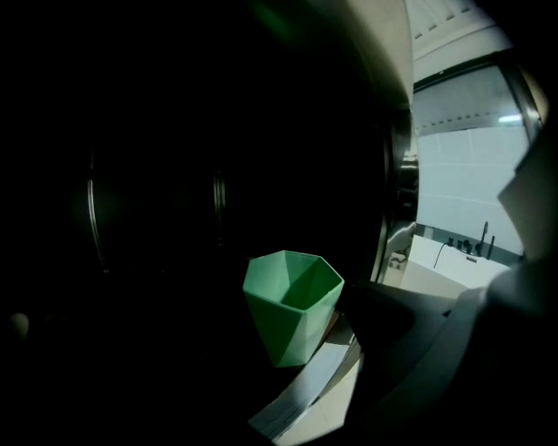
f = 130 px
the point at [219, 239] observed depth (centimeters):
39.9
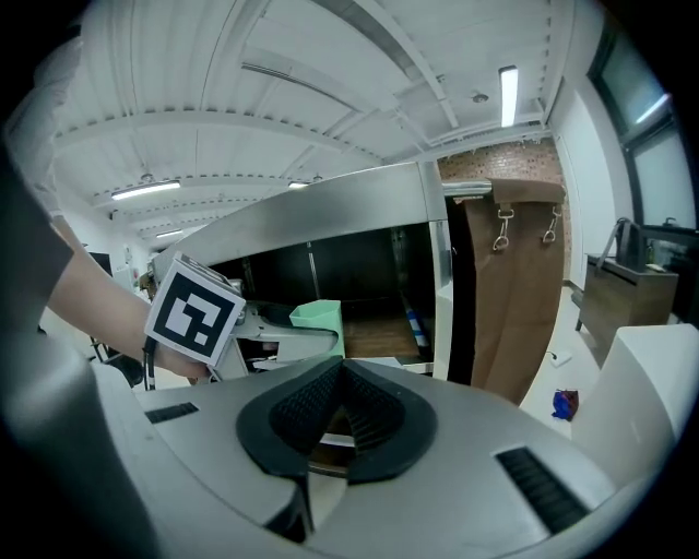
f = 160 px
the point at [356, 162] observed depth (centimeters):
313.7
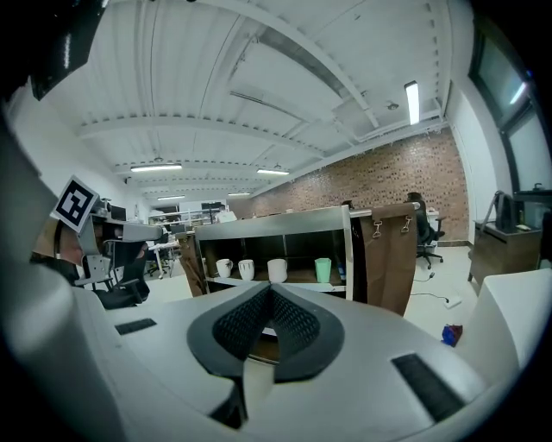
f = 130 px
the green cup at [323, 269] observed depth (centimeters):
48.9
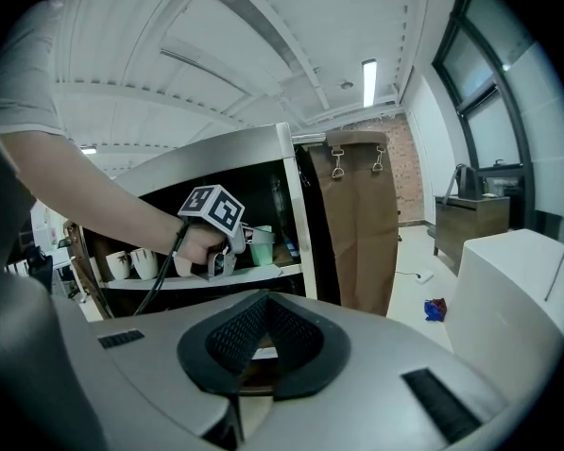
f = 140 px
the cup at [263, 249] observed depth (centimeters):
34.2
